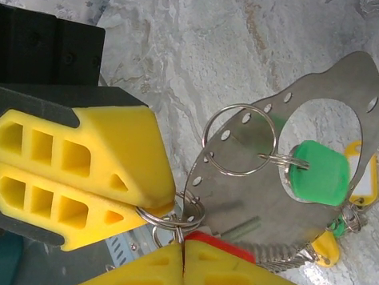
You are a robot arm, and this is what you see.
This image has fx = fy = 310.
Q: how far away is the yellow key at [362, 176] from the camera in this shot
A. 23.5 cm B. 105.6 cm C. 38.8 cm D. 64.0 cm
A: A
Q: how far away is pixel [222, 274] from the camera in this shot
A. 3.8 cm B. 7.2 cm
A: B
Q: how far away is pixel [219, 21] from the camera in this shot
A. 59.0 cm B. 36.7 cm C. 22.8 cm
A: B
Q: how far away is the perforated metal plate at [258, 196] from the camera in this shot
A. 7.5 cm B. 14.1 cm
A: B
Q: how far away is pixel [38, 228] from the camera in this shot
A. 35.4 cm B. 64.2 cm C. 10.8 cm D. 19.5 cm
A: C
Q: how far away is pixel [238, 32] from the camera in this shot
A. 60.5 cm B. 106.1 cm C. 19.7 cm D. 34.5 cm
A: D
